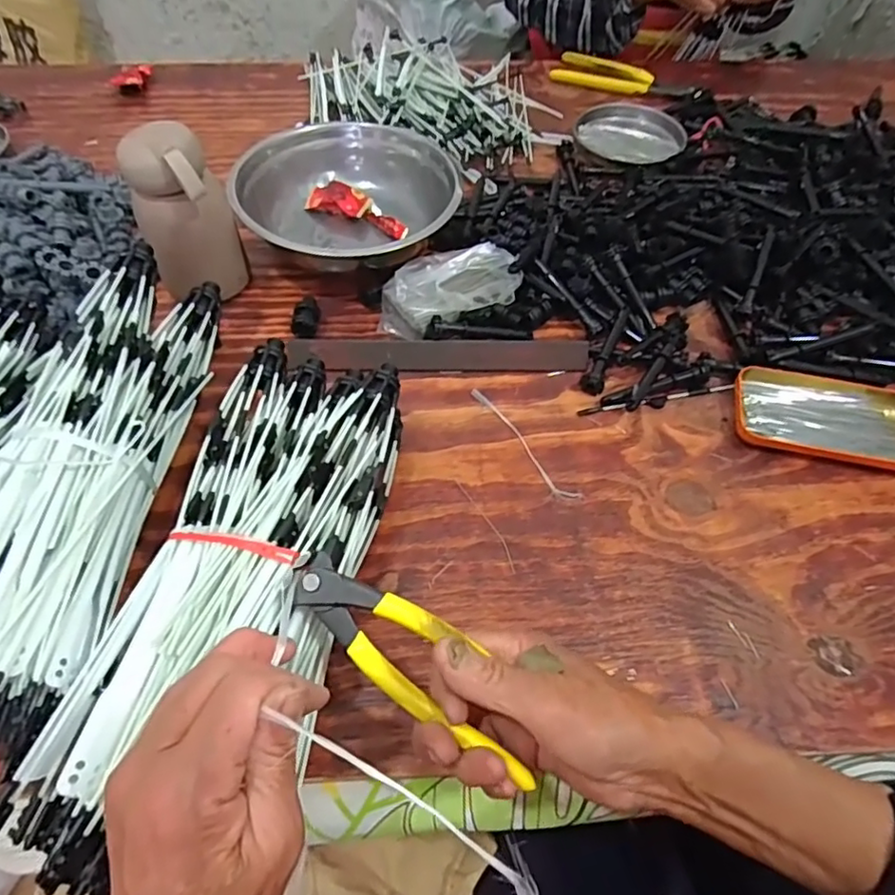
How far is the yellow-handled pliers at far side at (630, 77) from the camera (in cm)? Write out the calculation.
Edges: (556, 66), (692, 92)
Physical span ≈ 19.4 cm
Span in pixels = √((692 − 556)² + (92 − 66)²) = 138 px
Focal length ≈ 600 px
Distance = focal length × physical span / span in pixels = 600 × 19.4 / 138 = 84.3 cm
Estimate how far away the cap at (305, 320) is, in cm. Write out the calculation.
Edges: (306, 296), (306, 338)
Physical span ≈ 3.9 cm
Span in pixels = 338 − 296 = 42 px
Distance = focal length × physical span / span in pixels = 600 × 3.9 / 42 = 55.7 cm
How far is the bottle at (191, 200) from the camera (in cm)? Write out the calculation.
Edges: (158, 120), (222, 301)
Physical span ≈ 16.7 cm
Span in pixels = √((222 − 158)² + (301 − 120)²) = 192 px
Distance = focal length × physical span / span in pixels = 600 × 16.7 / 192 = 52.2 cm
